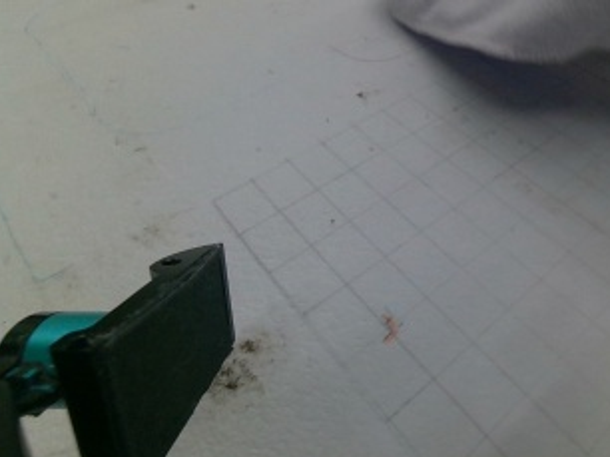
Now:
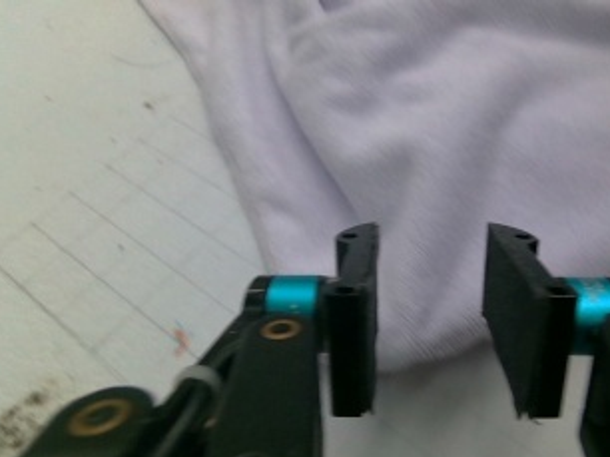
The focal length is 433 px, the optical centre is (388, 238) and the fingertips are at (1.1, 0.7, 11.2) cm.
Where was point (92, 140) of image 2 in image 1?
[309, 116]
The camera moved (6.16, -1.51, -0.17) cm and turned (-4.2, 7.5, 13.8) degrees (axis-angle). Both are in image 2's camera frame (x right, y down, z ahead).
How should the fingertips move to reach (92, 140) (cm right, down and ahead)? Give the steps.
In image 1: (309, 116)
Lens distortion: small
With the camera's turn undone = (309, 116) rotated by (4.2, -7.5, -13.8) degrees = (214, 107)
Parallax in x = 214 - 92 = 122 px
Pixels from centre = 214 - 388 = -174 px
Depth = (focal length * move right - pixels from centre * move ahead) / parallax = (433 * 6.16 - (-174) * (-0.17)) / 122 = (2667.28 - 29.58) / 122 = 2637.7 / 122 = 21.6 cm
Right of the camera = (x - centre x) * depth / focal length = (92 - 388) * 21.6 / 433 = -14.8 cm
Down from the camera = (y - centre y) * depth / focal length = (140 - 238) * 21.6 / 433 = -4.9 cm
Offset = (right, down, depth) - fingertips = (-14.8, -4.9, 21.6) - (1.1, 0.7, 11.2) = (-15.9, -5.6, 10.4) cm
Between the fingers? no
